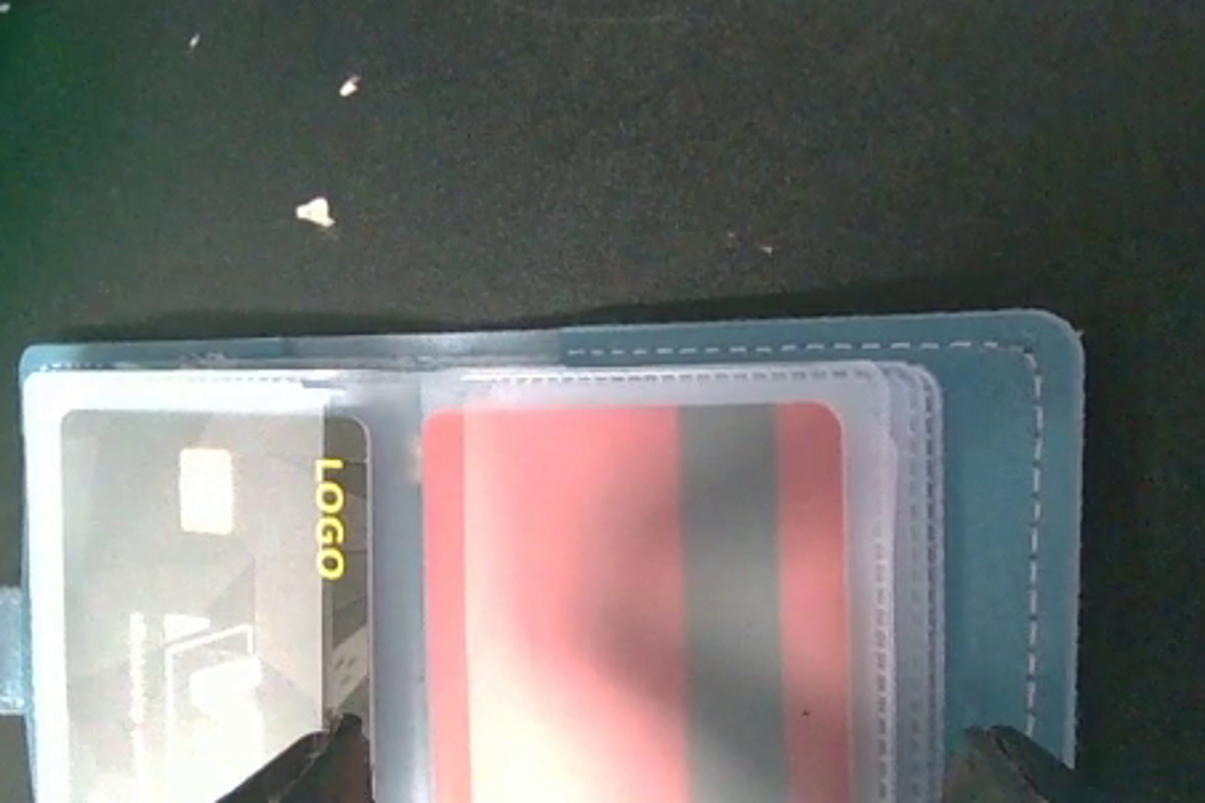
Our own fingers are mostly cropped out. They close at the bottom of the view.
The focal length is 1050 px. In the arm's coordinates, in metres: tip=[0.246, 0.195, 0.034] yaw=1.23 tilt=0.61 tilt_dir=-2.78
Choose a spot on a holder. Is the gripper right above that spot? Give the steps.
Holder: pixel (1001, 541)
Spot straight below the gripper: (714, 743)
Offset right in the picture ≈ 0.027 m
Offset up in the picture ≈ 0.021 m
Picture right, in the arm's axes = (cos(yaw), sin(yaw)) = (cos(1.23), sin(1.23)) = (0.334, 0.942)
Picture up, in the arm's axes = (-sin(yaw), cos(yaw)) = (-0.942, 0.334)
Move = offset right × picture right + offset up × picture up = 0.027 × (0.334, 0.942) + 0.021 × (-0.942, 0.334) = (-0.011, 0.032) m
Goal = tip + move = (0.246, 0.195) + (-0.011, 0.032) = (0.235, 0.227) m
Distance to move = √((-0.011)² + 0.032²) = 0.034 m
Lined up (within 0.02 m)? 0.034 ≥ 0.02, so no
